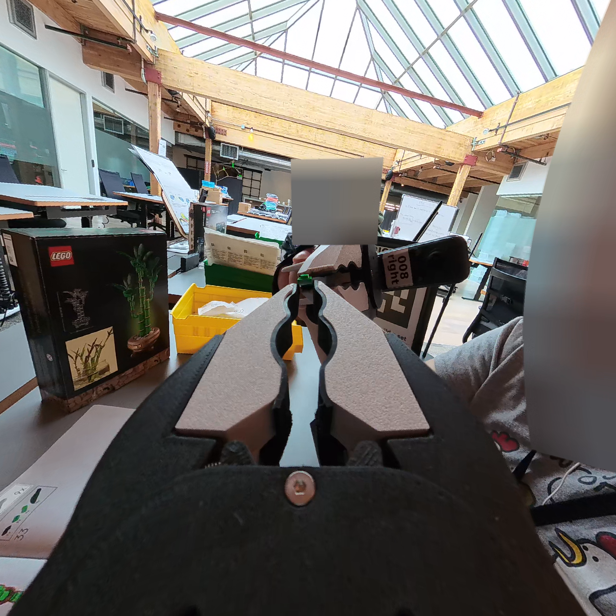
how much farther is the spot at pixel (519, 440) compared to the spot at pixel (49, 614)
By about 0.280 m.
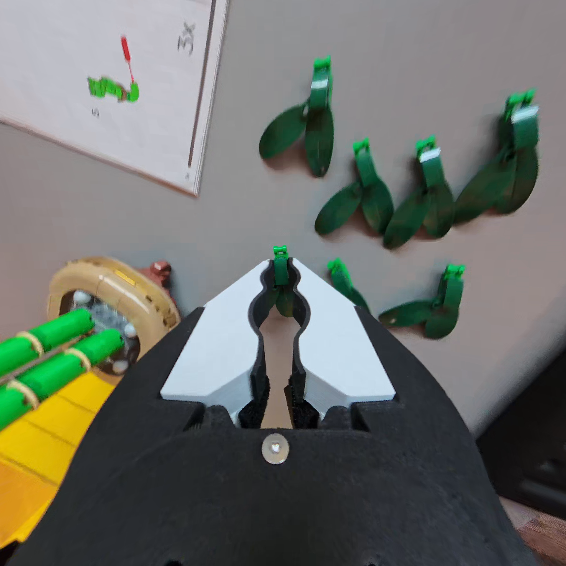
how much farther is the spot at pixel (539, 252) compared to the spot at pixel (317, 340)
By about 0.049 m.
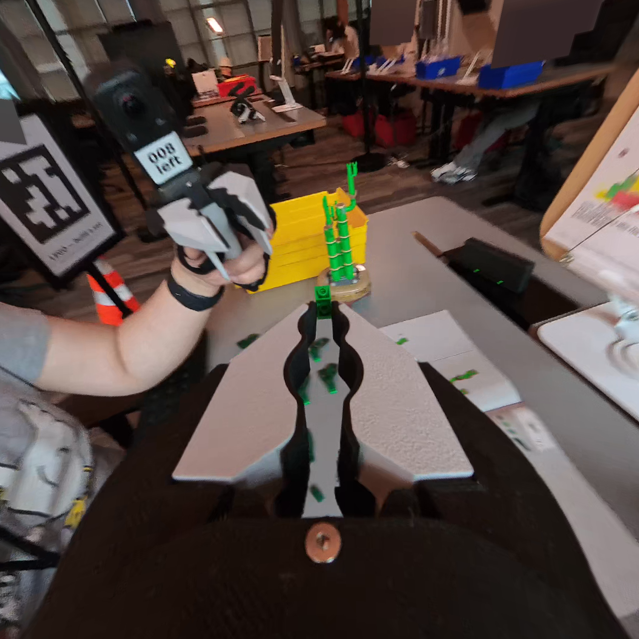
how much farther is the spot at pixel (538, 197) compared to the spot at pixel (635, 179)
By about 1.775 m.
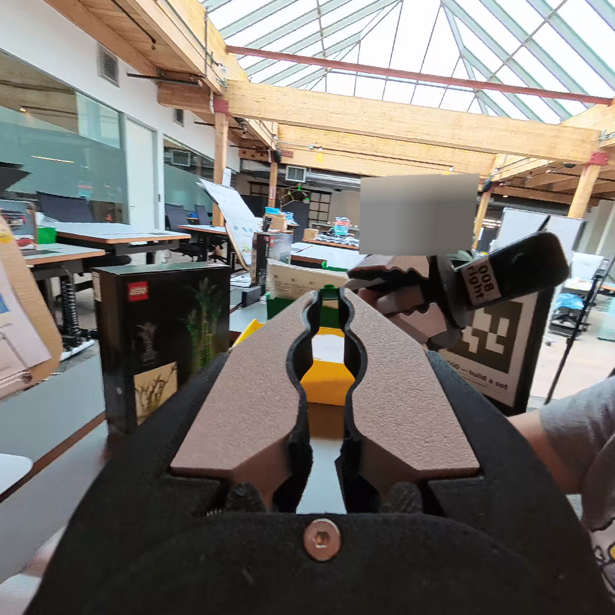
how much farther is the spot at pixel (39, 303) compared to the spot at pixel (600, 481)
By about 0.126 m.
